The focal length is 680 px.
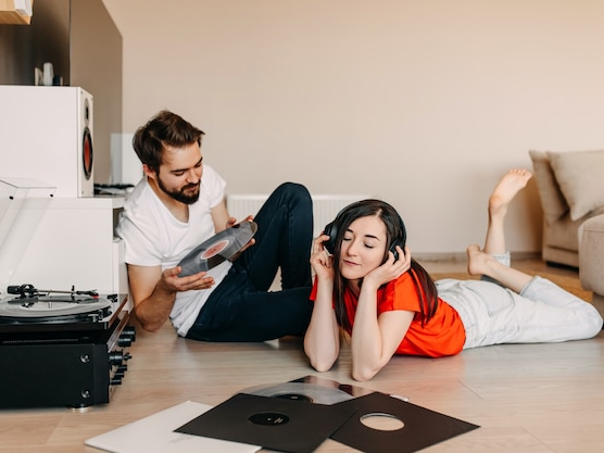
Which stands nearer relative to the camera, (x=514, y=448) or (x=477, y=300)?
(x=514, y=448)

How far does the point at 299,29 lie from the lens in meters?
4.81

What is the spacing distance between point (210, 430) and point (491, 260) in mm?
1362

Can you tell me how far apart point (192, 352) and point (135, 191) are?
54 cm

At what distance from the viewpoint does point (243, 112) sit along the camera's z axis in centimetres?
480

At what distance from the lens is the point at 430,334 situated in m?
2.00

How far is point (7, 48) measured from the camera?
242 centimetres

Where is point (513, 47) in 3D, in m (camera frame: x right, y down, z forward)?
(1.54, -1.31, 5.01)

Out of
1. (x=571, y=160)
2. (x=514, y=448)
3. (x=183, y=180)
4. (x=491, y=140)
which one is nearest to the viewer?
(x=514, y=448)

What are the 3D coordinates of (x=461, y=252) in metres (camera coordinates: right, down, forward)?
(1.17, 0.19, 5.04)

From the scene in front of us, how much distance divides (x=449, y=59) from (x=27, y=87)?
353 cm

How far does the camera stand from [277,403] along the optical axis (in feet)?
5.02

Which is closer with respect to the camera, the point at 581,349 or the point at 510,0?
the point at 581,349

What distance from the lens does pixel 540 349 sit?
7.21 feet

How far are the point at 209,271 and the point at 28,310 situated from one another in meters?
0.70

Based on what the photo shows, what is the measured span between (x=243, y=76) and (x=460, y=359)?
321cm

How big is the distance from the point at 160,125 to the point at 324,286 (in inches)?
27.7

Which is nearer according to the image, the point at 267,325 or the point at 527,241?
the point at 267,325

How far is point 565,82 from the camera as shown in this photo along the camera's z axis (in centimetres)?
508

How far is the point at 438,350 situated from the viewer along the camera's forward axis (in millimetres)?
2037

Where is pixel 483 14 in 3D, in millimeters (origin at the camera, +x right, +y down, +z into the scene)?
(1319, -1536, 4967)

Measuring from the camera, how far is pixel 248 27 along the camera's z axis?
188 inches

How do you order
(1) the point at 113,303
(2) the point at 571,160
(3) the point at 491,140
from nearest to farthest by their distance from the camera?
(1) the point at 113,303 → (2) the point at 571,160 → (3) the point at 491,140
